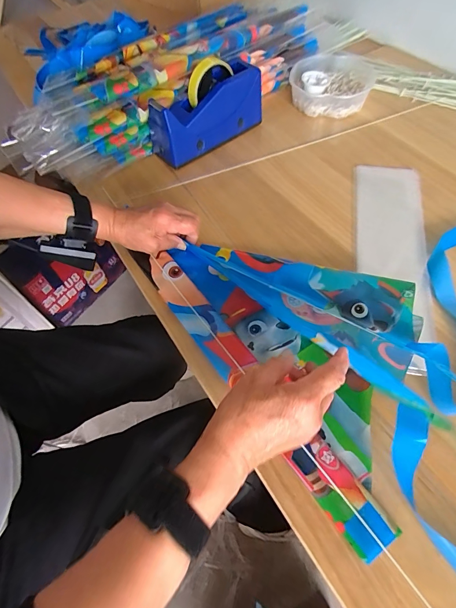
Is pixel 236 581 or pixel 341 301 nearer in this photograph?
pixel 341 301

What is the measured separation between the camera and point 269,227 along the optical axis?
504 mm

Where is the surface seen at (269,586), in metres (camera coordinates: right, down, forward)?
(0.081, 0.553, 0.655)

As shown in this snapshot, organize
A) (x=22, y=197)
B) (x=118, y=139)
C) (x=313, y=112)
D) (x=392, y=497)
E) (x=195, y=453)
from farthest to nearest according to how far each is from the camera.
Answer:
(x=313, y=112) > (x=118, y=139) > (x=22, y=197) > (x=392, y=497) > (x=195, y=453)

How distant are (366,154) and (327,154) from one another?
6.4 cm

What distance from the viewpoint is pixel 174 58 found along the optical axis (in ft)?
2.026

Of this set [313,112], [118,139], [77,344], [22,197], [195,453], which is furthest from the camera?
[313,112]

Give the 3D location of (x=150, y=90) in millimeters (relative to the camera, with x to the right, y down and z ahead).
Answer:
(-136, -377, 589)

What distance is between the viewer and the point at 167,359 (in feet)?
1.498

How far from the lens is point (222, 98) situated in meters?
0.551

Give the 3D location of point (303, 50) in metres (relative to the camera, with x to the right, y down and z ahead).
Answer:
(0.156, -0.525, 0.693)

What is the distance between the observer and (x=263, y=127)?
0.649m

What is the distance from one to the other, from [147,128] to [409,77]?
537 millimetres

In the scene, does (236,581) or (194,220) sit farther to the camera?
(236,581)

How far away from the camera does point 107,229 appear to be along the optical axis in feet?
1.407

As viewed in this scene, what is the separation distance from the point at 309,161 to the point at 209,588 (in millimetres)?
847

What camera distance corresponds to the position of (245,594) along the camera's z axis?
0.659m

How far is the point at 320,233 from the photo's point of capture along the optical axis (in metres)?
0.495

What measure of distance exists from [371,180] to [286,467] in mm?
459

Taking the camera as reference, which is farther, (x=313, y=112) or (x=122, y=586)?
(x=313, y=112)

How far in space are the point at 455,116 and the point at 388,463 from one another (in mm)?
645

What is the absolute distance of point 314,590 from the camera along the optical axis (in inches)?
26.62

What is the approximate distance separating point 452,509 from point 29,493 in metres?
0.399
